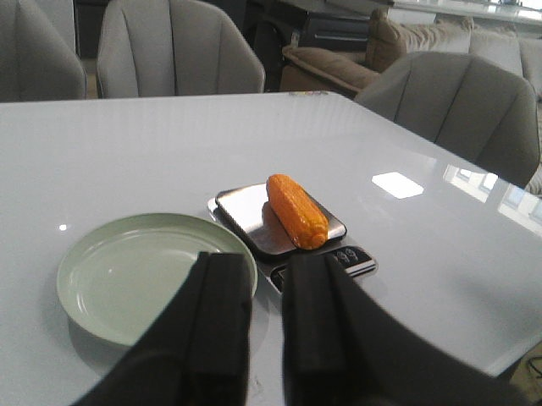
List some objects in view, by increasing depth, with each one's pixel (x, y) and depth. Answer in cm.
green plate: [115, 281]; 43.0 cm
orange carrot: [306, 225]; 47.2 cm
digital kitchen scale: [246, 211]; 53.3 cm
grey chair: [36, 63]; 97.2 cm
grey chair: [483, 113]; 107.3 cm
grey chair: [147, 47]; 115.9 cm
beige cushion: [341, 71]; 180.2 cm

